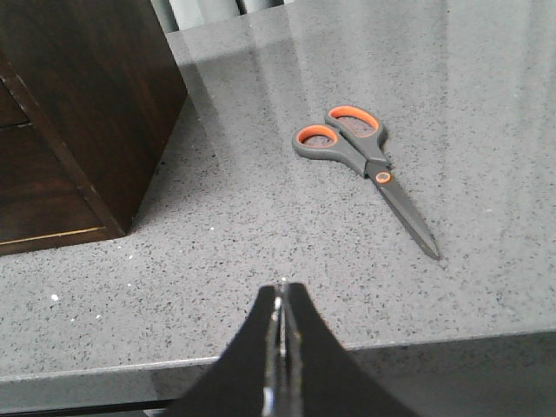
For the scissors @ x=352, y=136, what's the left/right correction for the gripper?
7cm to the right

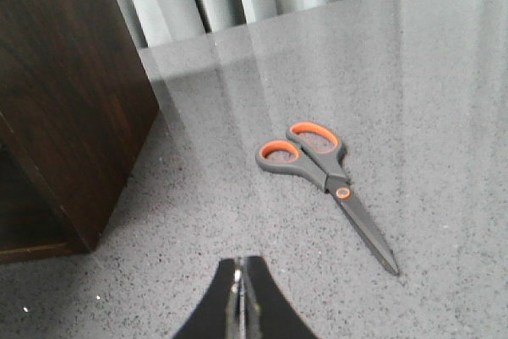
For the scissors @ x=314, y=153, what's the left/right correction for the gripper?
7cm to the right

